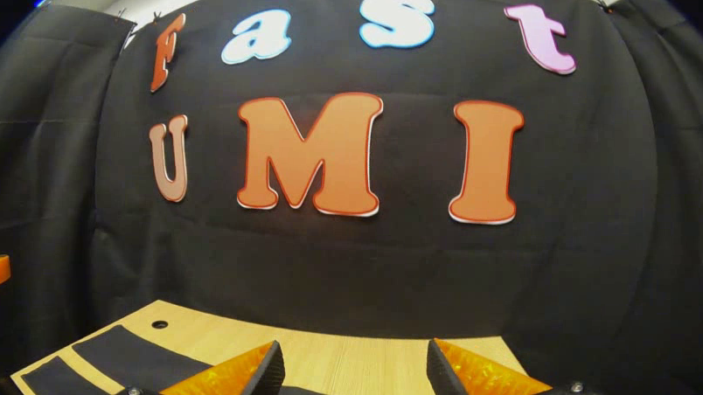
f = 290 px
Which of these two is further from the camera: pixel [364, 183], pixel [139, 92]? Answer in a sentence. Comparing how far pixel [364, 183] and pixel [139, 92] are from the camera, the farther is pixel [139, 92].
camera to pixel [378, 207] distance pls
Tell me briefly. The photo places pixel [378, 207] at a depth of 24.8 inches.
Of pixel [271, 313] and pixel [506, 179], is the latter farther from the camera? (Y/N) N
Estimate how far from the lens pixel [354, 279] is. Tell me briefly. Looking through the camera, pixel [354, 279] is about 26.2 inches away.
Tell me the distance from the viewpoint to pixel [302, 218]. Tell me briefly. Looking through the camera, pixel [302, 218] is about 26.4 inches away.
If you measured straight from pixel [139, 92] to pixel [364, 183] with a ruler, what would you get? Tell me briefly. The 3D distance between pixel [139, 92] and pixel [364, 183] comes to 37.4 inches.
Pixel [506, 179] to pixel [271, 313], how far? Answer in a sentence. The actual distance between pixel [506, 179] and pixel [271, 313] is close to 29.3 inches.
